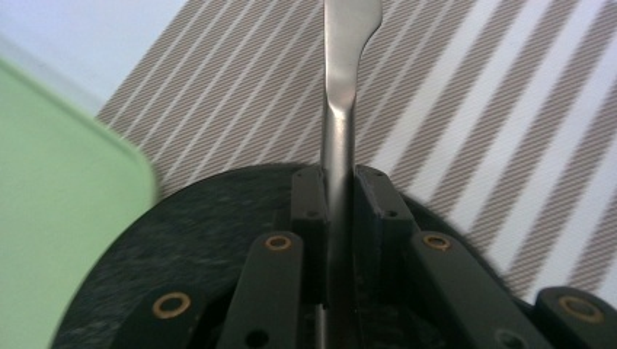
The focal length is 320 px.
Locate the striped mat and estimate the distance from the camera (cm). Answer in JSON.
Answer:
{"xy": [466, 109], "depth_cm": 16.1}

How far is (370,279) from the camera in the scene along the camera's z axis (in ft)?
0.264

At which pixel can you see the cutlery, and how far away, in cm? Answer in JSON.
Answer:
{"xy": [342, 80], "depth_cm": 10.7}

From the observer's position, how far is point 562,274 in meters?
0.141

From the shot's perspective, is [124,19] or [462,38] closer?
[462,38]

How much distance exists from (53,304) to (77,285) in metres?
0.016

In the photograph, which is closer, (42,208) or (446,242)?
(446,242)

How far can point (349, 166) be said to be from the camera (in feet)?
0.336

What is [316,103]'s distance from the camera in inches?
6.75

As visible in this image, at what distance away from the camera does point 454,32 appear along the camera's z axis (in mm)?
171

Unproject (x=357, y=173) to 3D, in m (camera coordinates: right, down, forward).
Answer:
(0.015, 0.000, 0.098)

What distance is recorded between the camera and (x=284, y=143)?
169 mm

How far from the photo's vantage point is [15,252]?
0.174 metres

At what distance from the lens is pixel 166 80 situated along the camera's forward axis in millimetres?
187

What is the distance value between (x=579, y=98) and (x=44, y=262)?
292 mm

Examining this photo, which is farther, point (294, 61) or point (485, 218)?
point (294, 61)

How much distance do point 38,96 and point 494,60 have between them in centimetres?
26.5

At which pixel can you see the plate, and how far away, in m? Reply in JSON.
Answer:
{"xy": [189, 240], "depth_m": 0.144}

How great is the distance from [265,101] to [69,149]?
119 mm

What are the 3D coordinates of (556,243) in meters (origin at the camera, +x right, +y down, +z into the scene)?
(0.114, 0.032, 0.144)
